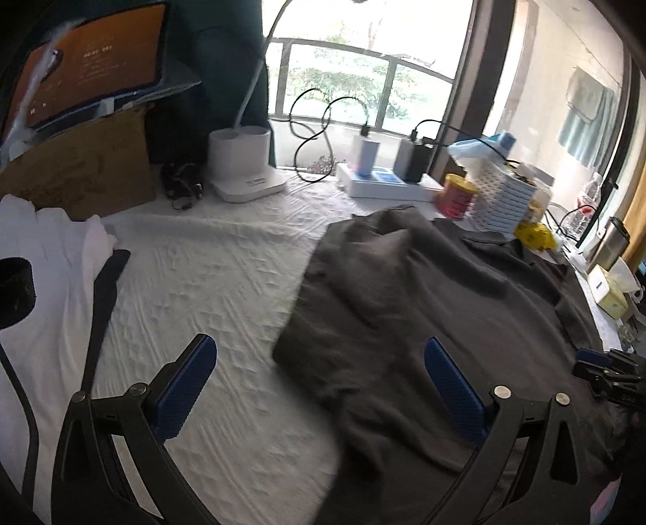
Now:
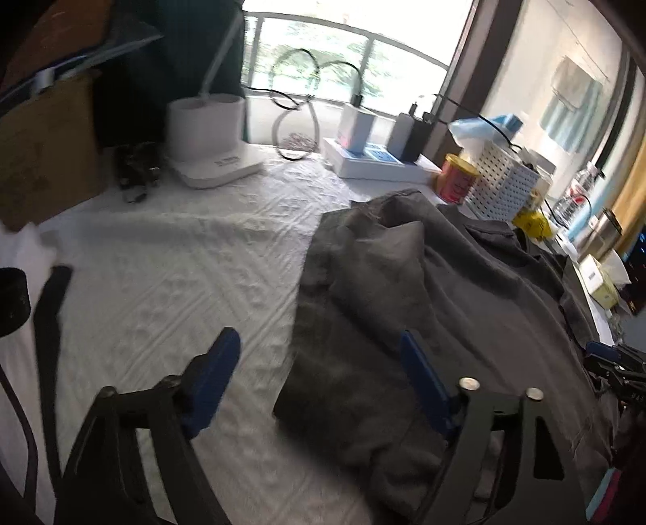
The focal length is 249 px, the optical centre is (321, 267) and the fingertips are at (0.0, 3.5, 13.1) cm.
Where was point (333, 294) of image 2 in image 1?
[328, 280]
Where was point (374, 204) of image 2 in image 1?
[372, 217]
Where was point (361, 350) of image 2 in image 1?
[345, 320]
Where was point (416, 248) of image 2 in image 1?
[401, 249]
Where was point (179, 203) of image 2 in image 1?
[217, 212]
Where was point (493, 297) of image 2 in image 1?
[479, 296]
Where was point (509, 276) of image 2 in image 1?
[496, 278]
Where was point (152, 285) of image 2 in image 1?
[194, 267]
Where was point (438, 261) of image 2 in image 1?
[424, 262]
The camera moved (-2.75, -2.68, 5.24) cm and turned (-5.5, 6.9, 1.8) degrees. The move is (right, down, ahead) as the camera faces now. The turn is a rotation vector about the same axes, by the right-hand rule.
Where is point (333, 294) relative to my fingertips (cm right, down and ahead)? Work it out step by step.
Same point in image 1: (328, 280)
Lens distortion: small
With the camera's turn undone = (328, 280) rotated by (5.5, -6.9, -1.8) degrees = (298, 256)
Parallax in y = 256 − 294 = -38 px
Pixels from centre = 256 − 267 = -11 px
Depth = (focal length × move down − pixels from centre × move ahead) ÷ parallax = (249 × (-2.68) − (-11) × 5.24) ÷ (-38) = (-667.32 − (-57.64)) ÷ (-38) = -609.68 ÷ (-38) = 16.0 cm
Right of the camera = (x − centre x) × depth ÷ focal length = (333 − 321) × 16.0 ÷ 249 = 0.8 cm
Down from the camera = (y − centre y) × depth ÷ focal length = (294 − 267) × 16.0 ÷ 249 = 1.7 cm
From the fingertips = (right, down, depth) − fingertips = (0.8, 1.7, 16.0) − (0.0, 3.5, 13.1) = (0.8, -1.8, 2.9) cm
Would the fingertips close on that exact spot? no
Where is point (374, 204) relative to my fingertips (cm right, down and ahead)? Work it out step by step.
Same point in image 1: (372, 217)
Lens distortion: small
With the camera's turn undone = (372, 217) rotated by (5.5, -6.9, -1.8) degrees = (340, 191)
Parallax in x = 340 − 374 = -34 px
Pixels from centre = 340 − 321 = 19 px
Depth = (focal length × move right − pixels from centre × move ahead) ÷ parallax = (249 × (-2.75) − 19 × 5.24) ÷ (-34) = (-684.75 − 99.56) ÷ (-34) = -784.31 ÷ (-34) = 23.1 cm
Right of the camera ≈ 5.1 cm
Down from the camera ≈ -6.1 cm
From the fingertips = (right, down, depth) − fingertips = (5.1, -6.1, 23.1) − (0.0, 3.5, 13.1) = (5.1, -9.6, 10.0) cm
Would the fingertips close on that exact spot? no
